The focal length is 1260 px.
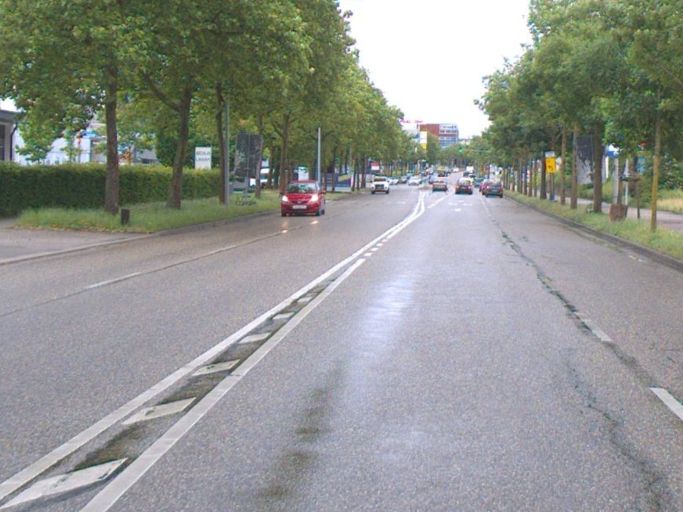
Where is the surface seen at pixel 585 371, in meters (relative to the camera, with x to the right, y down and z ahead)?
(2.05, 0.93, 10.55)

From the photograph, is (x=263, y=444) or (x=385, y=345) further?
(x=385, y=345)

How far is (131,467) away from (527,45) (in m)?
56.7

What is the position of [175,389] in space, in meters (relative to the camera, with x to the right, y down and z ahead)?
(-1.19, 0.92, 9.40)

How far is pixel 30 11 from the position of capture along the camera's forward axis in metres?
34.4

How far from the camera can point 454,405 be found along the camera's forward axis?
8.71 m

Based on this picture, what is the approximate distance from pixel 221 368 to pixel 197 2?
2933 centimetres

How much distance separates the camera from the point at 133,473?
263 inches

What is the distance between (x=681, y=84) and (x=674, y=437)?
2353cm

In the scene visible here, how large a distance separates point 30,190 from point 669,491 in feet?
133

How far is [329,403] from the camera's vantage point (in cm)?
890

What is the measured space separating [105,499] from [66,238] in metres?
27.0

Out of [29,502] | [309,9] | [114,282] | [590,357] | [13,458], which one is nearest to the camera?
[29,502]

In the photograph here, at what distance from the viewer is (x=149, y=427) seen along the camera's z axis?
794 cm

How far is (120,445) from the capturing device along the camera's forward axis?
7.34 meters

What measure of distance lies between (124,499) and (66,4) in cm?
2888

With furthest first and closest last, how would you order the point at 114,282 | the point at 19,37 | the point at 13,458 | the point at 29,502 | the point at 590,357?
1. the point at 19,37
2. the point at 114,282
3. the point at 590,357
4. the point at 13,458
5. the point at 29,502

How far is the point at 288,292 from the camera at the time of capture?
55.6 feet

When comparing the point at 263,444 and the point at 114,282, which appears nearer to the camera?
the point at 263,444

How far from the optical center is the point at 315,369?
1029cm

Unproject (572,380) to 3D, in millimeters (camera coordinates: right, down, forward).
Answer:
(1845, 958, 10068)

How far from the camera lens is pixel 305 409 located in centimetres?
845
